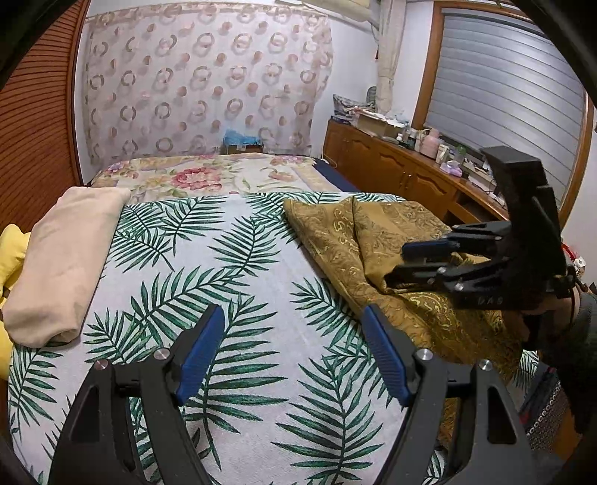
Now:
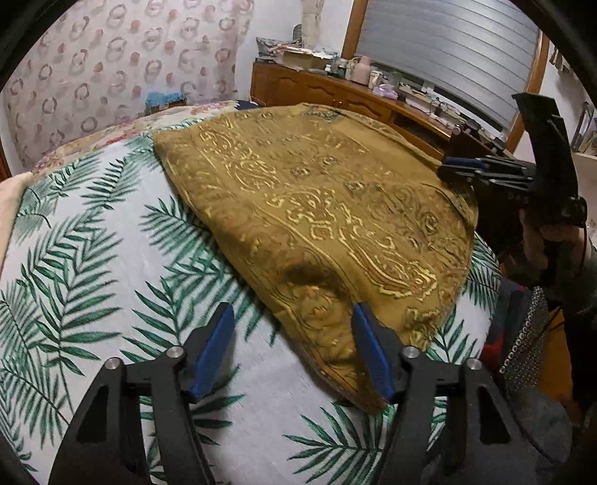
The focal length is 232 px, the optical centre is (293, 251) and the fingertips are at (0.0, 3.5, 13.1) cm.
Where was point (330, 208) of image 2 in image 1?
[447, 313]
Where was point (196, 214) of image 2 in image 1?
[350, 304]
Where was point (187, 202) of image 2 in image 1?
[341, 292]
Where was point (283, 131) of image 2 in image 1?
[396, 229]
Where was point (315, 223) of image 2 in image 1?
[442, 326]
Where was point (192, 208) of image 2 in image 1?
[346, 298]
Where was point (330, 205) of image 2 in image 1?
[446, 310]
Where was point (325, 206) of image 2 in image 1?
[444, 312]
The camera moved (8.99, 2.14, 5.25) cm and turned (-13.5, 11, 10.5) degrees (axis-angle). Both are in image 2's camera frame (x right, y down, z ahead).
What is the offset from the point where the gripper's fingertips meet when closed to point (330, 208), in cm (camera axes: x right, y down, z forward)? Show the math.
Same point in image 1: (447, 313)
Lens distortion: too large to triangulate
Depth ≈ 16.6 cm
Right of the camera = (x − centre x) × depth ÷ focal length = (330 − 293) × 16.6 ÷ 232 = 2.6 cm
Down from the camera = (y − centre y) × depth ÷ focal length = (208 − 251) × 16.6 ÷ 232 = -3.1 cm
From the fingertips = (right, down, depth) − fingertips = (2.6, -3.1, 16.6) − (0.0, 3.5, 13.1) = (2.6, -6.6, 3.5) cm
Would closing now pinch that exact spot? no
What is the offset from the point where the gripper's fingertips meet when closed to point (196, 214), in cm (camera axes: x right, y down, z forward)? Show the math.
Same point in image 1: (350, 304)
Lens distortion: too large to triangulate
Depth ≈ 16.3 cm
Right of the camera ≈ -7.3 cm
Down from the camera ≈ -2.8 cm
From the fingertips = (right, down, depth) − fingertips = (-7.3, -2.8, 16.3) − (0.0, 3.5, 13.1) = (-7.3, -6.3, 3.2) cm
Would closing now pinch that exact spot? no
